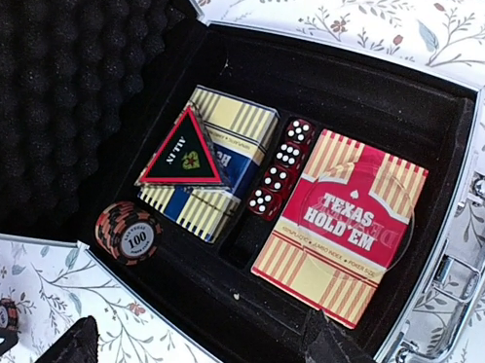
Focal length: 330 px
**Question:** If a sheet slid horizontally across the camera's lens and covered the red-and-yellow card pack located at x=326, y=255 before the red-edged triangular token located at x=180, y=155, which side did it come in from, right or left?
**Answer:** Right

**Question:** Putting the red-and-yellow card pack located at x=326, y=255 and the blue-and-yellow card pack located at x=229, y=181 in a lunchbox without changing their sideways order in the image, on which side does the red-and-yellow card pack located at x=326, y=255 end up: left or right?
**Answer:** Right

